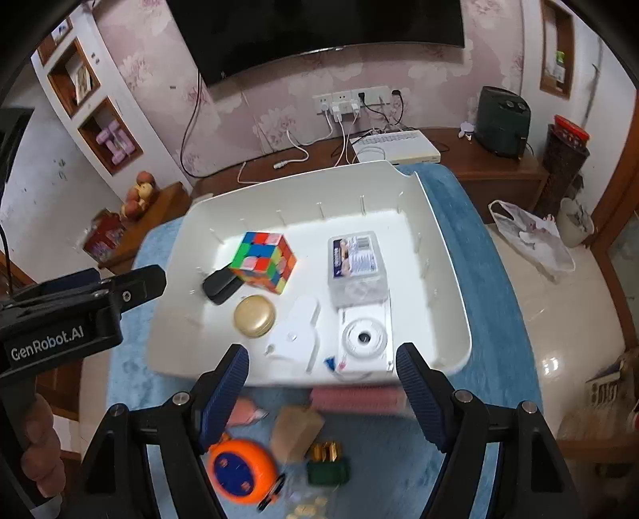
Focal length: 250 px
Q: How wide is the colour cube, so I know how far to open the claw?
A: Approximately 0.073 m
Q: Tell me the distance from the camera to the colour cube.
A: Approximately 0.273 m
Q: How far is it from the colour cube @ 262,262 over to the blue quilted cloth @ 393,464?
A: Approximately 0.260 m
